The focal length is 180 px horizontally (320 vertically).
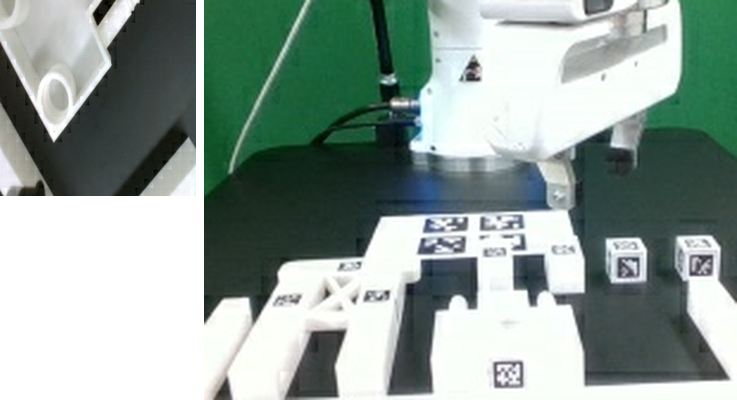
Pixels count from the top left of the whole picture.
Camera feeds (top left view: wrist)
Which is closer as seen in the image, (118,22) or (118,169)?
(118,22)

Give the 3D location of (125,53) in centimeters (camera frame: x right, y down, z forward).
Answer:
(2.9, -2.7, 19.2)

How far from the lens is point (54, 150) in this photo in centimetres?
21.2

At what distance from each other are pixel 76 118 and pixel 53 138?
3.5 centimetres

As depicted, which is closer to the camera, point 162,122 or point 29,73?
point 29,73

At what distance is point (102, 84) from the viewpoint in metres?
0.198

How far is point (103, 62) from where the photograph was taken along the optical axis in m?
0.174

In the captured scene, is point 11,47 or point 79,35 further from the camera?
point 79,35

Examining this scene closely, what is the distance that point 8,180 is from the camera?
0.186 metres

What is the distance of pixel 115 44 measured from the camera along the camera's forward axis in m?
0.191

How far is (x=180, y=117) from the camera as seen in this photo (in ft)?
0.661

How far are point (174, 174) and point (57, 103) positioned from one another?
13.4cm

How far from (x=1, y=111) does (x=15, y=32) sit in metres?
0.051

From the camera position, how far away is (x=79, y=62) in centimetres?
19.4

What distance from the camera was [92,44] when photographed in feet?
0.624

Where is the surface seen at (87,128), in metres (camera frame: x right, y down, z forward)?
(-0.012, 0.020, 0.207)

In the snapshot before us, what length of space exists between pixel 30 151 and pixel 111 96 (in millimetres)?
100
